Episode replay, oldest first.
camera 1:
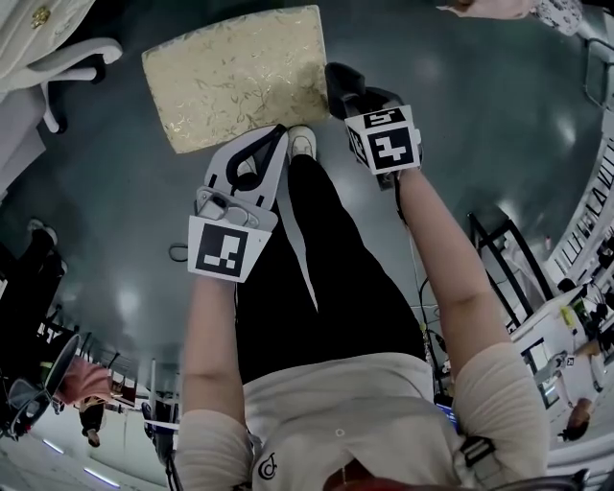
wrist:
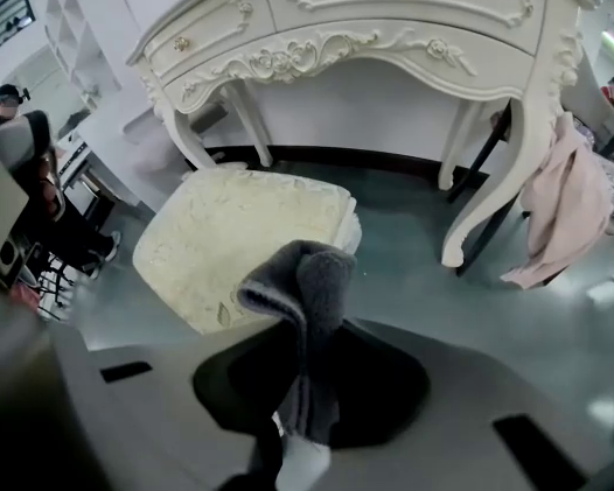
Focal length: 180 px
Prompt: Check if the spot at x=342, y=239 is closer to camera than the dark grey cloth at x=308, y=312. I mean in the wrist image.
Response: No

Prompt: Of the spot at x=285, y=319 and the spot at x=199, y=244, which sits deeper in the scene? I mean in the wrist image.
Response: The spot at x=199, y=244 is more distant.

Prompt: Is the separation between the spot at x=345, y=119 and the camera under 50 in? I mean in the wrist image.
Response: Yes

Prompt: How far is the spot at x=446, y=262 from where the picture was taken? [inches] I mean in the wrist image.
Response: 19.9 in.

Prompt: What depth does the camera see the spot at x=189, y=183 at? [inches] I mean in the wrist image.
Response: That's 11.8 in.

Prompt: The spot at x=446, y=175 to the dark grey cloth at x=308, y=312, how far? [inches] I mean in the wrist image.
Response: The distance is about 32.5 in.

